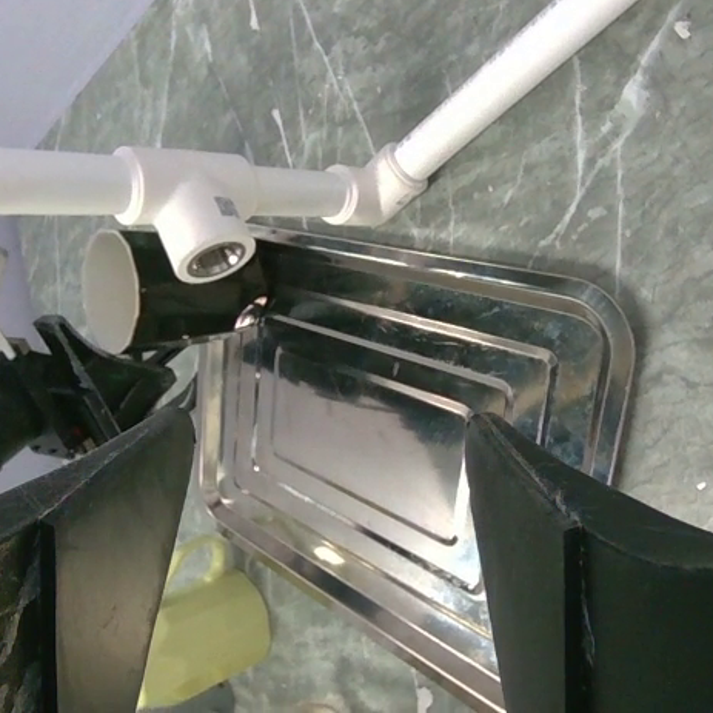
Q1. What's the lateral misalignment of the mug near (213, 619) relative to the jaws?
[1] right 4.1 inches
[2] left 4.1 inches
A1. 2

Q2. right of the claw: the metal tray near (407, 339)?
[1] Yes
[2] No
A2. 1

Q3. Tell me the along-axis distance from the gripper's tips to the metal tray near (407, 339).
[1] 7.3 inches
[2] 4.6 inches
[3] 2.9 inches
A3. 1

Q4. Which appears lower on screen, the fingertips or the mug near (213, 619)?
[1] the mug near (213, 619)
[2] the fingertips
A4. 1

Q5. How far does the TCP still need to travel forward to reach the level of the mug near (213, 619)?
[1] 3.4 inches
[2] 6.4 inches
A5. 1

